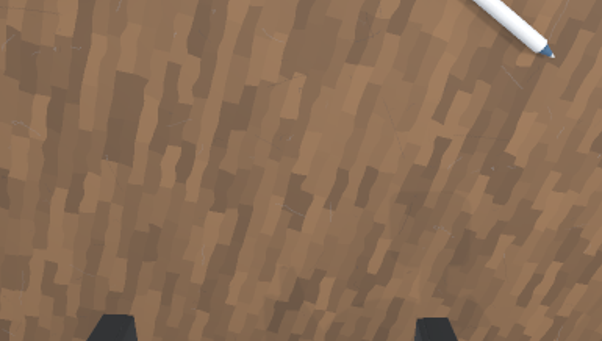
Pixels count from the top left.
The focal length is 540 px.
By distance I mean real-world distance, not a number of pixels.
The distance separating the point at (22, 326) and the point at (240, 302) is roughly 15.6 cm.
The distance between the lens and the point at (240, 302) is 38.3 cm.
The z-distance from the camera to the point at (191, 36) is 29.8 cm.
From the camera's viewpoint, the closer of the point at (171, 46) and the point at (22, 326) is the point at (171, 46).
